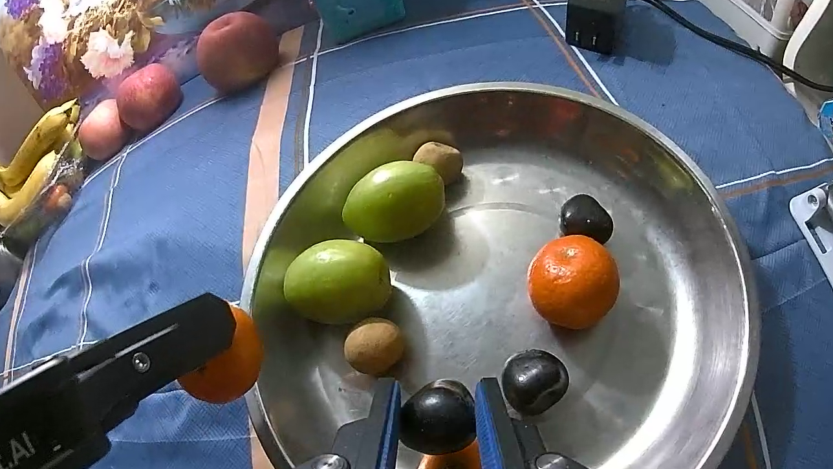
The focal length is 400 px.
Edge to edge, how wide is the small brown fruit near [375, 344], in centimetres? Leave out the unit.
2.7
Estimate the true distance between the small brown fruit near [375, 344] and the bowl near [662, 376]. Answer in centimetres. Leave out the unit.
13.1
